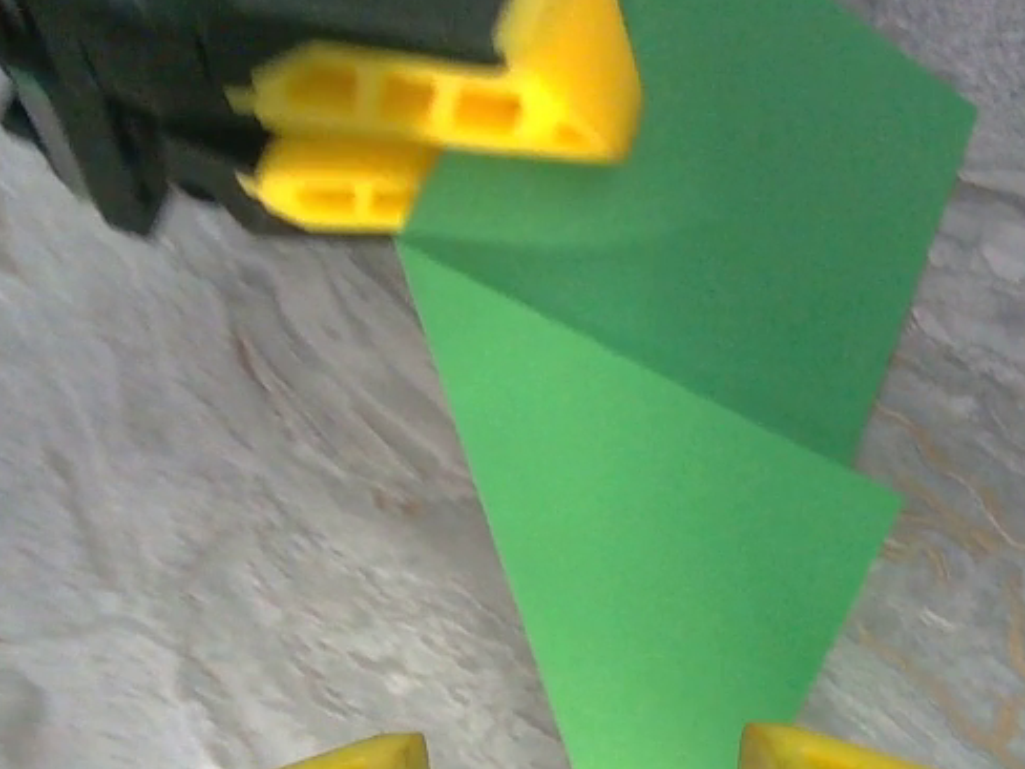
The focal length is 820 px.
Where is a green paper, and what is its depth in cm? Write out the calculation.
Position in the image: (687, 553)
Edge pixels: (520, 607), (880, 485)
Apparent size = √((880 - 520)² + (607 - 485)²) = 380 px
True size ≈ 6.4 cm
Distance = focal length × true size / apparent size = 820 × 6.4 / 380 = 13.8 cm
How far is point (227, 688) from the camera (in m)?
0.184
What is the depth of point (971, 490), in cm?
16.4
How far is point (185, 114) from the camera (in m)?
0.119
